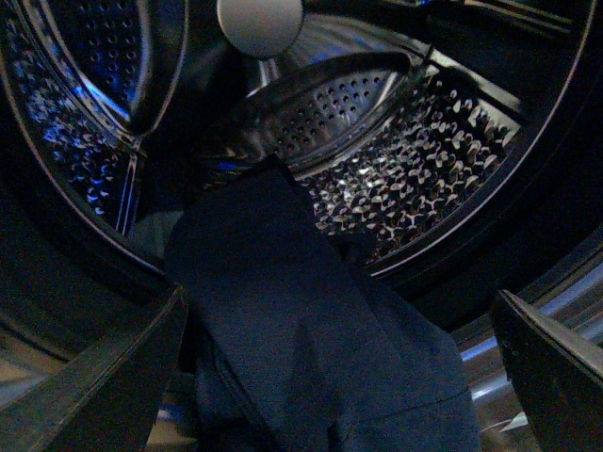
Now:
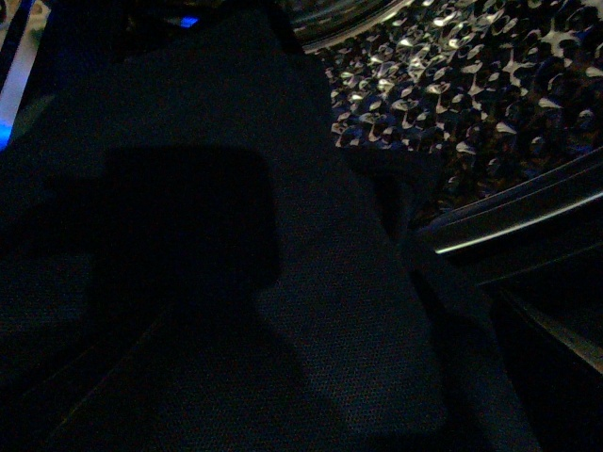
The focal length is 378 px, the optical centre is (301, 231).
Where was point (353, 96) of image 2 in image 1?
[329, 205]
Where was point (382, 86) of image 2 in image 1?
[347, 198]
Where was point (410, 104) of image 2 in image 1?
[366, 208]
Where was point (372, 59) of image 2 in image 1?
[340, 181]
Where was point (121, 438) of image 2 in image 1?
on the gripper
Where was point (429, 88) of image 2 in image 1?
[377, 198]
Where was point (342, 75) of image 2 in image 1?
[321, 192]
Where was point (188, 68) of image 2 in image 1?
[248, 198]
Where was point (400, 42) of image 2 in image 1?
[357, 170]
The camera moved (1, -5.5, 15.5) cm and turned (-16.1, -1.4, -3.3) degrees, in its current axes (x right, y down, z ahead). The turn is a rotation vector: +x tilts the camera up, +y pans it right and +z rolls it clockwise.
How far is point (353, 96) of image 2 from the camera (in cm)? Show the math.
In image 1: (329, 205)
Lens distortion: small
Corrected for the turn = (329, 205) rotated by (16.1, 1.4, 3.3) degrees = (345, 95)
Shift in x = 345 - 353 = -8 px, too small to triangulate
Estimated depth ≈ 39.0 cm
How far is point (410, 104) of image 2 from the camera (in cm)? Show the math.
In image 1: (366, 208)
Lens distortion: small
Corrected for the turn = (366, 208) rotated by (16.1, 1.4, 3.3) degrees = (384, 101)
Shift in x = 384 - 410 = -26 px
Pixels from centre = 384 - 301 = 83 px
Depth = (focal length · move right - pixels from centre · move ahead) / shift = (378 · 1 - 83 · 15.5) / (-26) = (378 - 1286.5) / (-26) = -908.5 / (-26) = 34.9 cm
